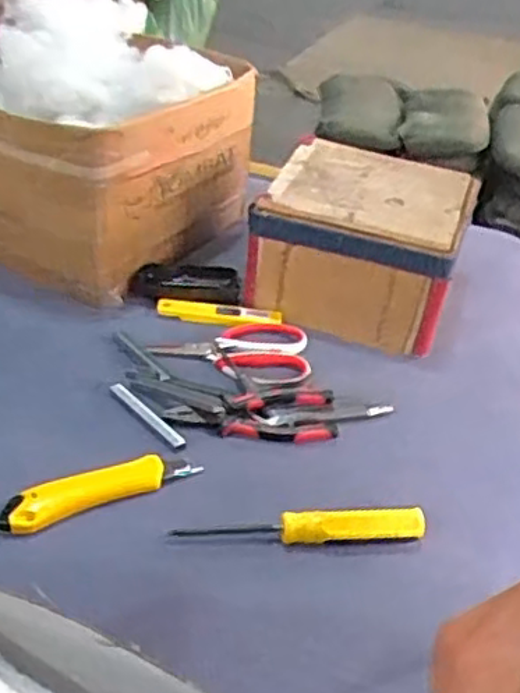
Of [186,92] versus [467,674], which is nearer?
[467,674]

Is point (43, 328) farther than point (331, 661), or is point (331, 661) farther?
point (43, 328)

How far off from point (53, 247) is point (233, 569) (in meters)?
0.43

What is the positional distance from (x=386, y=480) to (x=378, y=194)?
1.091ft

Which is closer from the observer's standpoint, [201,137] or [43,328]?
[43,328]

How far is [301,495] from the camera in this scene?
66.2 centimetres

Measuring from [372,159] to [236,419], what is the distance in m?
0.40

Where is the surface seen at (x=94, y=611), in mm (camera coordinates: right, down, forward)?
(-115, 184, 548)

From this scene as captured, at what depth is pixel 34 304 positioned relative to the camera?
85.9 centimetres

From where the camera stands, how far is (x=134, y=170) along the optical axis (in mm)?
838

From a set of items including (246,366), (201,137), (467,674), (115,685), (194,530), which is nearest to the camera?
(467,674)

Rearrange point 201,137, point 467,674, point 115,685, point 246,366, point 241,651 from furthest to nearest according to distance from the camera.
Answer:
point 201,137, point 246,366, point 241,651, point 115,685, point 467,674

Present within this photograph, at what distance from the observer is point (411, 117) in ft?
6.83

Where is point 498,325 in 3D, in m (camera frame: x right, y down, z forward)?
(0.267, -0.023, 0.906)

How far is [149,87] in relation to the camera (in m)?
0.87

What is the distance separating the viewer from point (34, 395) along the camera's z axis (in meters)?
0.76

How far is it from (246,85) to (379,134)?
1360 millimetres

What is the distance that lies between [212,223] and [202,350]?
23.0cm

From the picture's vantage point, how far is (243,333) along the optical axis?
86.2 centimetres

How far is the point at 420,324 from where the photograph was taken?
0.84 m

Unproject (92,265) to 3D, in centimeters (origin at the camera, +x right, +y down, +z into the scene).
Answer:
(-17.9, -8.6, 86.3)

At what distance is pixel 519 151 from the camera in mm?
2028

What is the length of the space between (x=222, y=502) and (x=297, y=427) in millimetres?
118
